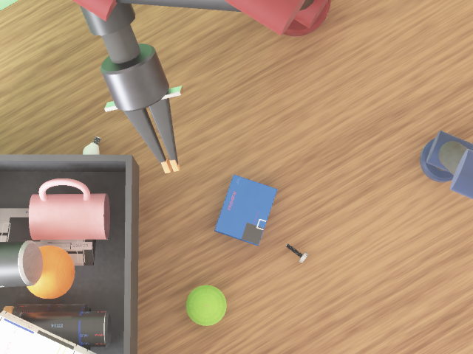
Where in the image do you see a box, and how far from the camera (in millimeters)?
(245, 210), 2269 millimeters

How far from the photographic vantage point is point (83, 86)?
231.5 centimetres

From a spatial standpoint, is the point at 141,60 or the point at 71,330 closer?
the point at 141,60

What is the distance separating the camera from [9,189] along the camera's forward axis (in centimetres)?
229.6

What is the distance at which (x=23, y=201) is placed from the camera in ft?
7.528

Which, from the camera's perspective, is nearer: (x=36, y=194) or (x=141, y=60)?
(x=141, y=60)

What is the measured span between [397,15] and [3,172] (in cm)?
67.2

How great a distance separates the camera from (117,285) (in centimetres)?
228.3

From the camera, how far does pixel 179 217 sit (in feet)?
7.534

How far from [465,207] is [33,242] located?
68.0 centimetres

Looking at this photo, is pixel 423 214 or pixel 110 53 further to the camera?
pixel 423 214

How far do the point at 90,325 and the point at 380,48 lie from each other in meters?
0.638

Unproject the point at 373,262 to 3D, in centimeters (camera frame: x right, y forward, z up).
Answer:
(21.5, 229.1, -13.5)

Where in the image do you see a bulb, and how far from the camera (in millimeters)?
[92,147], 2282 millimeters

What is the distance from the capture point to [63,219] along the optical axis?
2.168 metres

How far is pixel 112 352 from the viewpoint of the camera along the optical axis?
2.273 meters

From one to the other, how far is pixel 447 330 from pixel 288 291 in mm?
255

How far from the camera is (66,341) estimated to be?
6.984 feet

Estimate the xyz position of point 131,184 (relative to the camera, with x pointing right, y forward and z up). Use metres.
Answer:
(-0.153, 2.134, -0.010)
